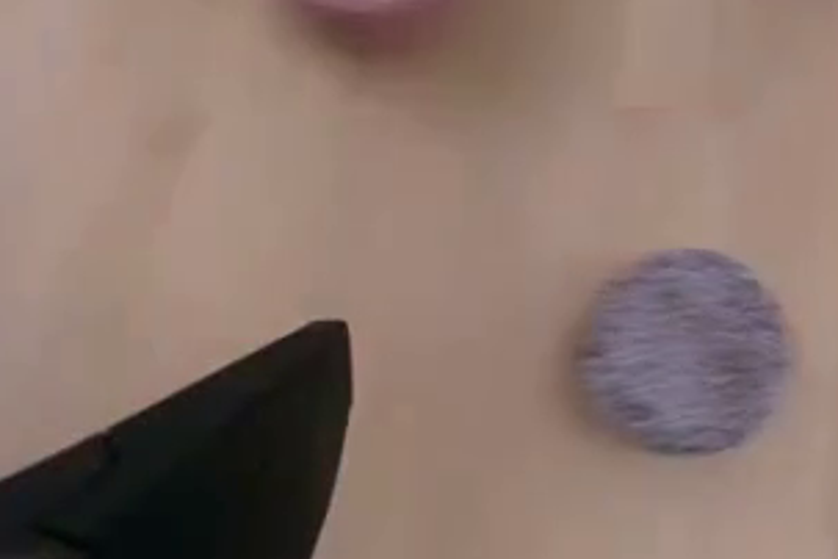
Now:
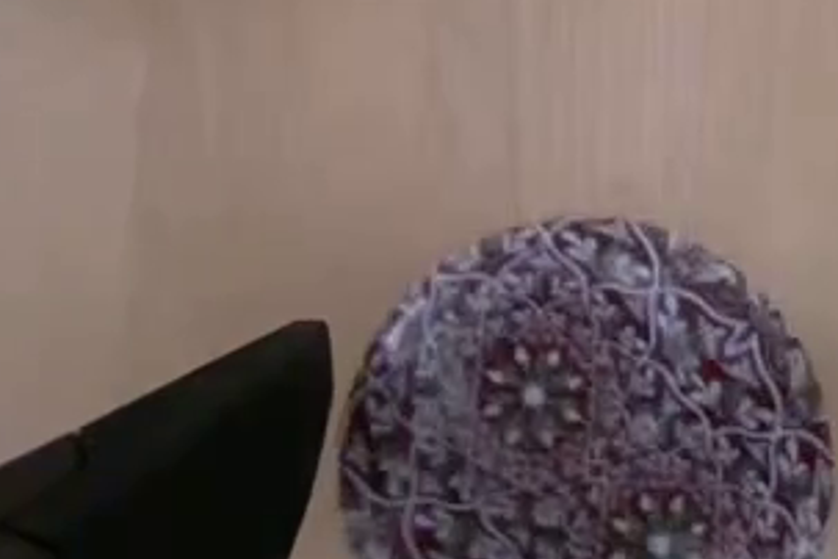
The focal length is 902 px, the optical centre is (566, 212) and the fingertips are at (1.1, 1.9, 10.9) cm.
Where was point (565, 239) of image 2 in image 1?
[685, 256]
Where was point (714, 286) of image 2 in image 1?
[746, 280]
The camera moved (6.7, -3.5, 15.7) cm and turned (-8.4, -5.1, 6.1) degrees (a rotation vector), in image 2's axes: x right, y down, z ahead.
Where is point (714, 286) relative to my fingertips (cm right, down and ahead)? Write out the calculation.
Same point in image 1: (746, 280)
Lens distortion: small
Without the rotation = (746, 280) rotated by (8.4, 5.1, -6.1) degrees = (831, 123)
Shift in y = 123 - 286 = -163 px
Pixels from centre = 123 - 212 = -89 px
Depth = (focal length × move down - pixels from centre × move ahead) / shift = (902 × (-3.5) - (-89) × 15.7) / (-163) = (-3157 - (-1397.3)) / (-163) = -1759.7 / (-163) = 10.8 cm
Right of the camera = (x - centre x) × depth / focal length = (714 - 566) × 10.8 / 902 = 1.8 cm
Down from the camera = (y - centre y) × depth / focal length = (286 - 212) × 10.8 / 902 = 0.9 cm
From the fingertips = (right, down, depth) - fingertips = (1.8, 0.9, 10.8) - (1.1, 1.9, 10.9) = (0.7, -1.0, -0.1) cm
Between the fingers? yes
